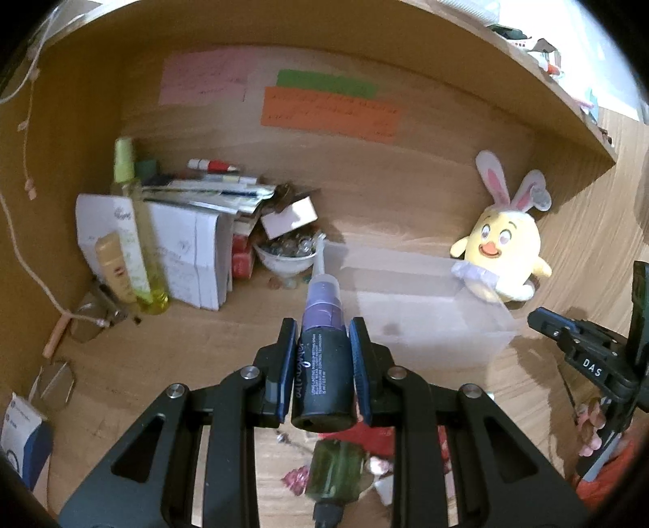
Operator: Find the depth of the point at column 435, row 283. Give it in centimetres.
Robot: Around 38.0cm
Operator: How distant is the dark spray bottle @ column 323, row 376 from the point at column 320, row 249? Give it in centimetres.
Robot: Around 23.5cm
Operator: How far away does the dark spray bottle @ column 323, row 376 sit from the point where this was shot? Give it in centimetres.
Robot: Around 8.4cm
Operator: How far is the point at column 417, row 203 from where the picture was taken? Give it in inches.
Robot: Around 16.6in
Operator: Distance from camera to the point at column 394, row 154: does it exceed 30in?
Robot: No
